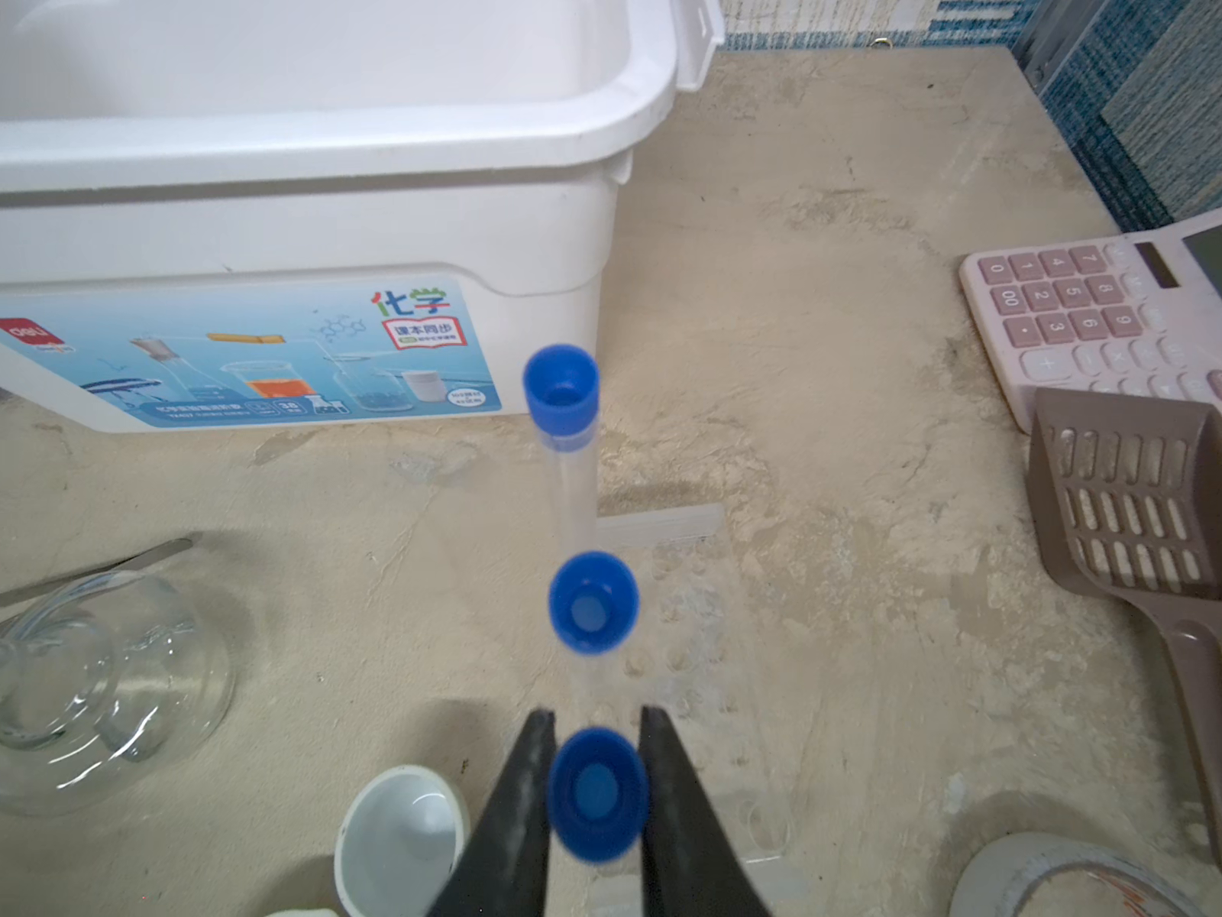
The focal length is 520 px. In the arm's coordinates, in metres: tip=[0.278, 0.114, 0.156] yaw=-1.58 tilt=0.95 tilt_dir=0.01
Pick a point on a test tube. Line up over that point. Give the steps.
Test tube: pixel (596, 793)
Going straight down, the gripper lands at: (592, 747)
Gap right in the picture ≈ 0.001 m
Gap up in the picture ≈ -0.005 m
Picture right, in the arm's axes = (cos(yaw), sin(yaw)) = (cos(-1.58), sin(-1.58)) = (-0.009, -1.000)
Picture up, in the arm's axes = (-sin(yaw), cos(yaw)) = (1.000, -0.009)
Move = gap right * picture right + gap up * picture up = 0.001 * (-0.009, -1.000) + (-0.005) * (1.000, -0.009) = (-0.005, -0.001) m
Target = tip + move = (0.278, 0.114) + (-0.005, -0.001) = (0.273, 0.113) m
Distance to move = sqrt((-0.005)^2 + (-0.001)^2) = 0.005 m
Lined up before moving (within 0.02 m)? 0.005 < 0.02, so yes
